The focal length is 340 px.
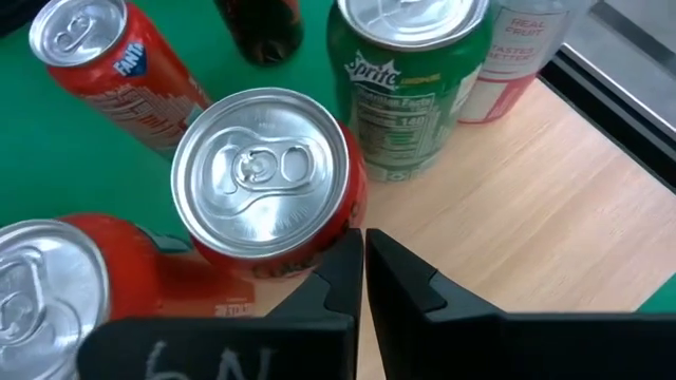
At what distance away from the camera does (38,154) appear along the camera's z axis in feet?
1.003

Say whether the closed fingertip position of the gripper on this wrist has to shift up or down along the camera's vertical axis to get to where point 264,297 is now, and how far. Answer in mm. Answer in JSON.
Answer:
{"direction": "down", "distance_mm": 46}

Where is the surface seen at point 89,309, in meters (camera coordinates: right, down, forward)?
(-0.069, 0.034, 0.095)

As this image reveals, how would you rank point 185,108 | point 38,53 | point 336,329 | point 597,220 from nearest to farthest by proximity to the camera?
point 336,329
point 38,53
point 597,220
point 185,108

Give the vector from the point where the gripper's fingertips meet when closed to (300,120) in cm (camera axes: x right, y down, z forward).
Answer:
(-2.2, -4.1, 0.5)

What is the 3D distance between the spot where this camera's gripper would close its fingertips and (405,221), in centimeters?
11.2

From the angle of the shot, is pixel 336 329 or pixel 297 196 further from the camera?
pixel 297 196

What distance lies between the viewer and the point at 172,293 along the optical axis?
0.117 m

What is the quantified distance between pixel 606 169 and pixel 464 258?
0.110 meters

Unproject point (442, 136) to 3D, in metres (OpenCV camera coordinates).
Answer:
(0.052, -0.026, 0.168)

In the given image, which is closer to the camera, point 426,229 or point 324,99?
point 426,229

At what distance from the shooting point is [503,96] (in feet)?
0.630

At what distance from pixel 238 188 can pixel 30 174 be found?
1.003 ft

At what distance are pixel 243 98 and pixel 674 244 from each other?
0.253m

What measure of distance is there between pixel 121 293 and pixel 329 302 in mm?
72

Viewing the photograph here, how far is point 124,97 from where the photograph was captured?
0.200m

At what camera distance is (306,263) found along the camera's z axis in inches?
4.42

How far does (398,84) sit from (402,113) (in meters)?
0.016

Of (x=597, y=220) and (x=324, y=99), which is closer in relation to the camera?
(x=597, y=220)

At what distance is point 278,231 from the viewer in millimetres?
106

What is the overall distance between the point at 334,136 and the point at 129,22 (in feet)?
0.509

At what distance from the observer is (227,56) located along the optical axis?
320 millimetres

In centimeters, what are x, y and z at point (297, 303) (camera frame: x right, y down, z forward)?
(-0.7, 2.1, 6.2)

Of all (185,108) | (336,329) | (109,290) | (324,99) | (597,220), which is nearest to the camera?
(336,329)

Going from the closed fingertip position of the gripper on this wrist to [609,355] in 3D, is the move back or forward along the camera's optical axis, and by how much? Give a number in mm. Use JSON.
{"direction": "back", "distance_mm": 73}

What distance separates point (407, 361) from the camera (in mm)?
68

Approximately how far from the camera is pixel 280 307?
2.42 inches
